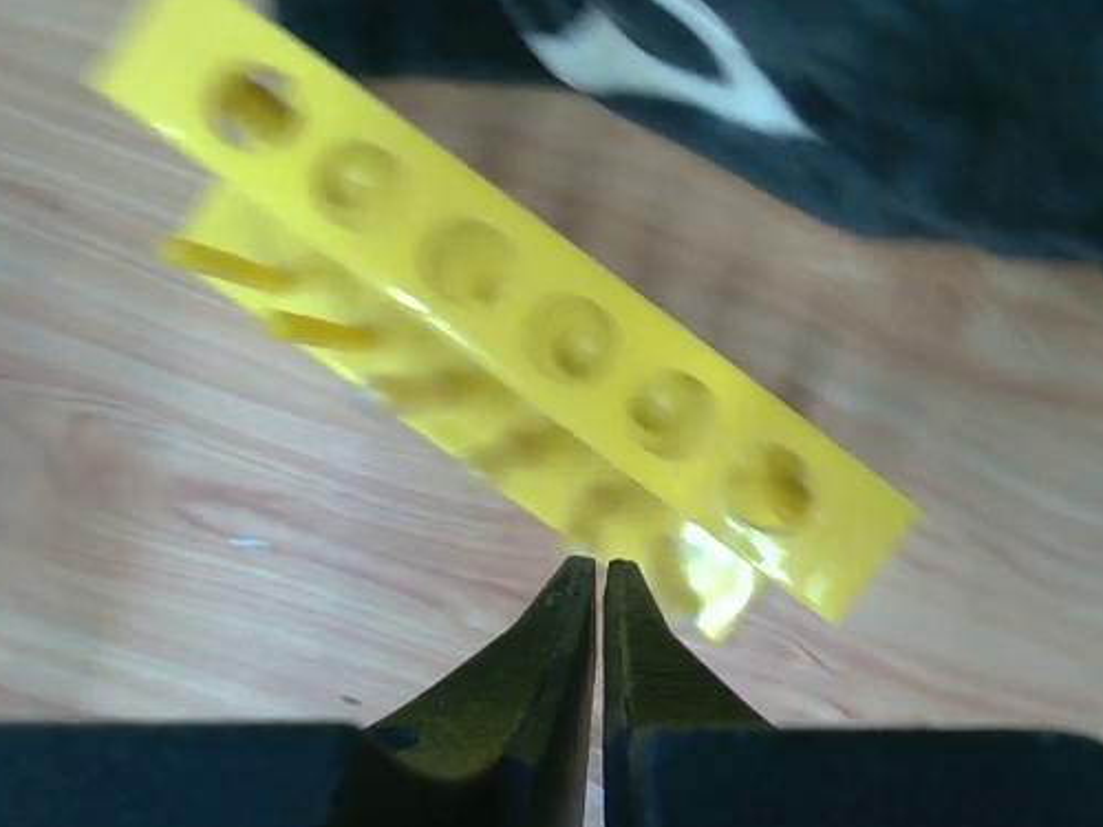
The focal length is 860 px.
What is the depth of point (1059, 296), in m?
0.309
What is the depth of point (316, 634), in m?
0.312
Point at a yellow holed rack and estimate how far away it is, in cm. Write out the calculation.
Position in the image: (382, 256)
Edges: (106, 59), (854, 599)
Size in pixels = √((854 − 106)² + (599 − 59)²) = 923 px
True size ≈ 22.8 cm
Distance = focal length × true size ÷ size in pixels = 860 × 22.8 ÷ 923 = 21.2 cm
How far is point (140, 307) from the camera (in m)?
0.299
